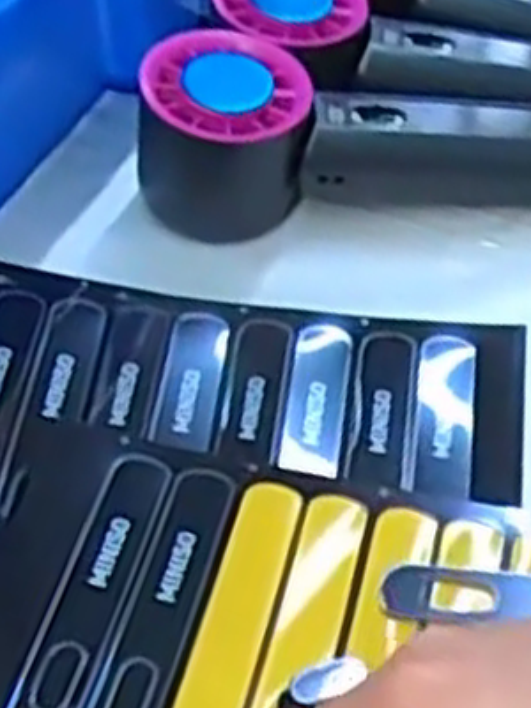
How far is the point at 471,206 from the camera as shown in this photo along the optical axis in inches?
18.73

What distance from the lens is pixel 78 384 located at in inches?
16.08

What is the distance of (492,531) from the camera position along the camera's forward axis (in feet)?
1.173

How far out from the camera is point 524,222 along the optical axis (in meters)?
0.467

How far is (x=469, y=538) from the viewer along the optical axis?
14.10 inches

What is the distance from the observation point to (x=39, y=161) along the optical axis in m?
0.509

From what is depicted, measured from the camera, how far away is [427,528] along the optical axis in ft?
1.181

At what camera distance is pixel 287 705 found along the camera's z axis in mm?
329
